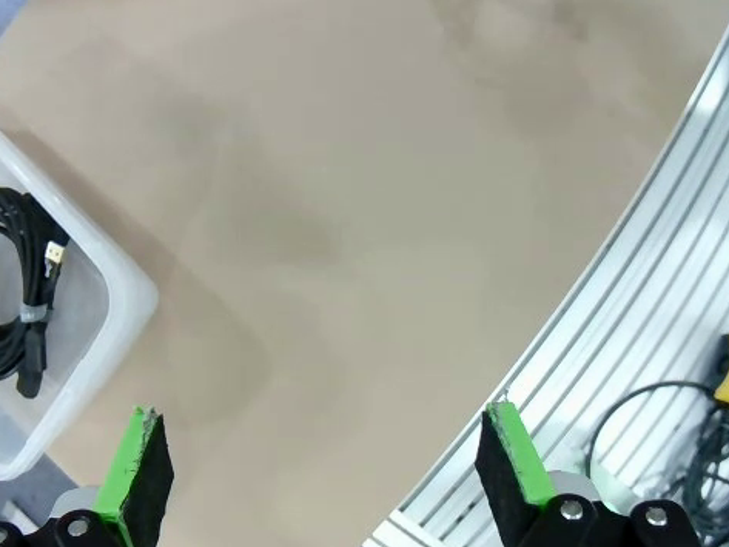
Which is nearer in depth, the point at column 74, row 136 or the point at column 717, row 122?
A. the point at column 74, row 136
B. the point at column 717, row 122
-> A
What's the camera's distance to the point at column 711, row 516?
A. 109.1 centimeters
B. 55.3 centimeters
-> B
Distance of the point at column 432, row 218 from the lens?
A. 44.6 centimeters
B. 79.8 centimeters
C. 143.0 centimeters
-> A
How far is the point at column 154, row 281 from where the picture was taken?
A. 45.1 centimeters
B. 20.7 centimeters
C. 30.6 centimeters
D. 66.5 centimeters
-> A
